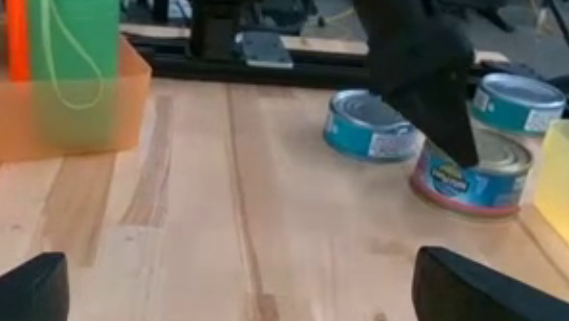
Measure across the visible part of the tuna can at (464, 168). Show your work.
Actual size: about 7.6 cm
Edge pixels: (422, 155), (523, 186)
Apparent size = sqrt((523 - 422)^2 + (186 - 155)^2) = 106 px
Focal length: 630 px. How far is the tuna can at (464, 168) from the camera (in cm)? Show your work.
Distance = focal length * actual size / apparent size = 630 * 7.6 / 106 = 45.2 cm
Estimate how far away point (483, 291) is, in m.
0.087
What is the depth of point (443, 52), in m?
0.348
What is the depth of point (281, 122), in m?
0.602
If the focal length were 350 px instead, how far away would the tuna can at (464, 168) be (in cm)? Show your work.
Distance = focal length * actual size / apparent size = 350 * 7.6 / 106 = 25.1 cm
